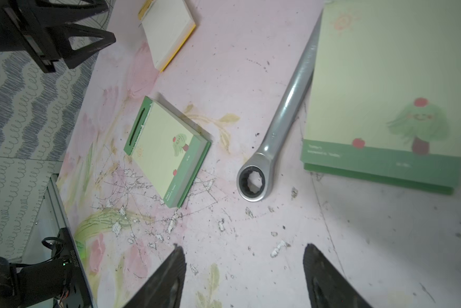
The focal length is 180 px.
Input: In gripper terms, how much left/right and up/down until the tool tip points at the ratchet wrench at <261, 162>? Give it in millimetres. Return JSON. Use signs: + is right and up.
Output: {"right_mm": 17, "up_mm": 6}
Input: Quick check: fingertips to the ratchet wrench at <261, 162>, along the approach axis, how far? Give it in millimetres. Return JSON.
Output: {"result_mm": 85}
